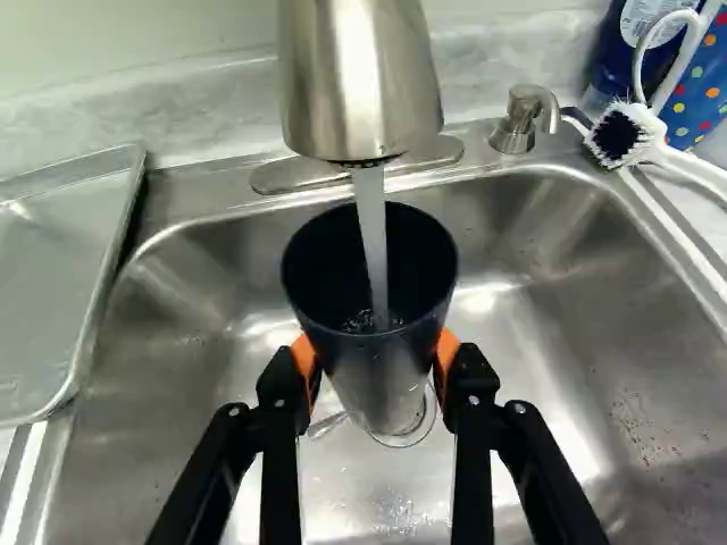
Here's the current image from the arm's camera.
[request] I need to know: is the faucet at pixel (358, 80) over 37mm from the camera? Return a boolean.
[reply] true
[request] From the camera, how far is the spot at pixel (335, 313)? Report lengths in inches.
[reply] 7.1in
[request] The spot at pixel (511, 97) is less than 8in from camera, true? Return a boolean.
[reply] false
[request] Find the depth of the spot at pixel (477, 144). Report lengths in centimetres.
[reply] 34.7cm
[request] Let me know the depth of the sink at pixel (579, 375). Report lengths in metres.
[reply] 0.363m
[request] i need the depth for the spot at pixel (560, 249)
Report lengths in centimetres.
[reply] 36.2cm
